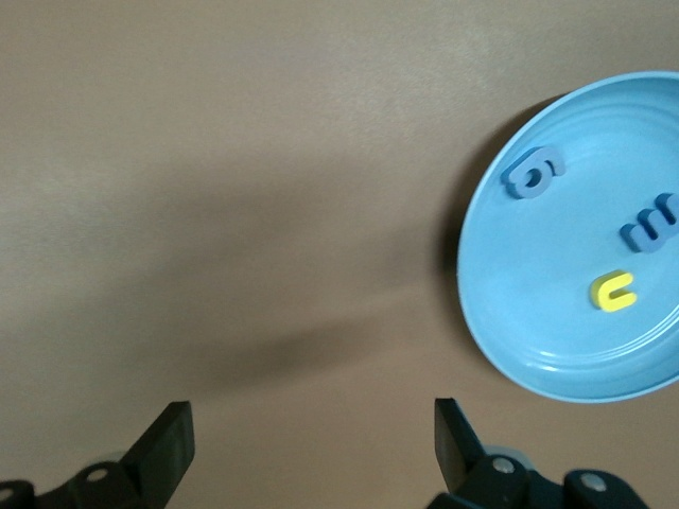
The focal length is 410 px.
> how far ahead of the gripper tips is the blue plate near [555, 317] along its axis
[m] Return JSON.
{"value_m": 0.102}
